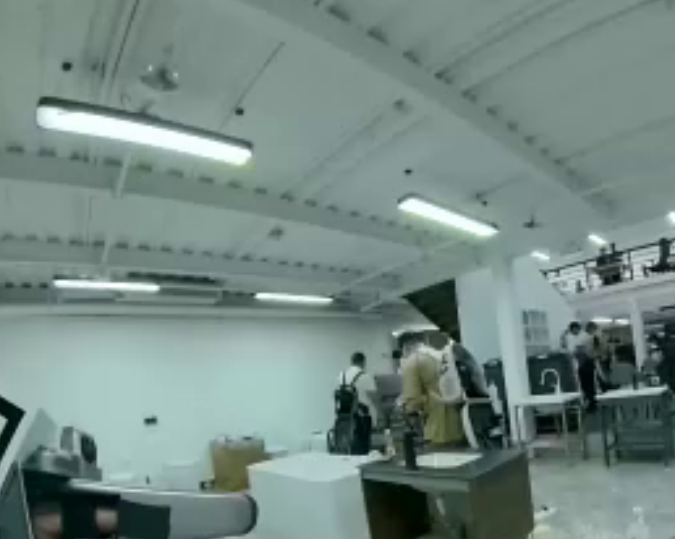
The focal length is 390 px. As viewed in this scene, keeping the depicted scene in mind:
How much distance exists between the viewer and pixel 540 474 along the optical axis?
10.662 feet

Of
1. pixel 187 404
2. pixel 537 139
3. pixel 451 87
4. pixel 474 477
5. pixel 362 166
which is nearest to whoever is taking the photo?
pixel 474 477

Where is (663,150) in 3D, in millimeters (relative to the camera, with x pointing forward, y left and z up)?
(2543, -2544, 1160)

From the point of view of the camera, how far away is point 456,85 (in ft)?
7.57

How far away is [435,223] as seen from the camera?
440.5 cm

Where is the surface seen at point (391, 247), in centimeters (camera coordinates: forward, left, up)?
(498.3, -64.2, 28.0)

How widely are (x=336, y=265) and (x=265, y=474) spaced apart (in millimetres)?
3013

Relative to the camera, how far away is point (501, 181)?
11.044 ft

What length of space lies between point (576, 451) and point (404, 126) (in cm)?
393.4

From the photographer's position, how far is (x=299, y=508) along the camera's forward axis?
2.76 m

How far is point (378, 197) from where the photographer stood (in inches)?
150.37

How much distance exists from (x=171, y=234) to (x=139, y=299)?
1553mm

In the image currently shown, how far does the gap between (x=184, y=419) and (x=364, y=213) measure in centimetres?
391.9

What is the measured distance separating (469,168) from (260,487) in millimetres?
3302

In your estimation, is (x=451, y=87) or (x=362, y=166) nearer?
(x=451, y=87)

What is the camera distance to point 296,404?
6.16 metres

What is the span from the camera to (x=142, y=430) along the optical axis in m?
5.42

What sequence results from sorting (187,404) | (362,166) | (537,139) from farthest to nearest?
(187,404) > (362,166) > (537,139)

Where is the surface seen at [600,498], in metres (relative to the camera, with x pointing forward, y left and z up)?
(2.237, -1.932, -1.776)

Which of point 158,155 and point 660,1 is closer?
point 660,1

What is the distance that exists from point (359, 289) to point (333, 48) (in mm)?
4187

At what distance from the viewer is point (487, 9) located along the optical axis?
1.75 metres

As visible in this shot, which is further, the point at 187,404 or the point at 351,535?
the point at 187,404
